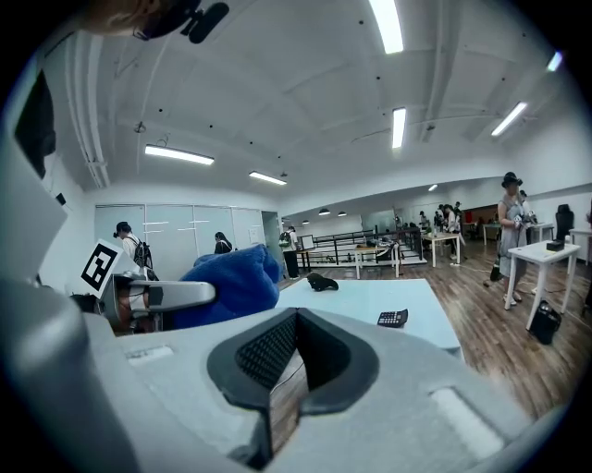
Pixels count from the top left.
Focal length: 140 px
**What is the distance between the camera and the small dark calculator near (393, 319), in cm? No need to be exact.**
53

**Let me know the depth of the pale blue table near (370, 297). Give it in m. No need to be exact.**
0.85

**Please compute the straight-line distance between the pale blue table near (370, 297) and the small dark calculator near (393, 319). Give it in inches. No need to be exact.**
13

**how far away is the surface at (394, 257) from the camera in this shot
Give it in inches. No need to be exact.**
143

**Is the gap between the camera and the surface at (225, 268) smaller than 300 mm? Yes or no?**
Yes.

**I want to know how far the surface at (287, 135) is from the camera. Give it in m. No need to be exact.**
2.90

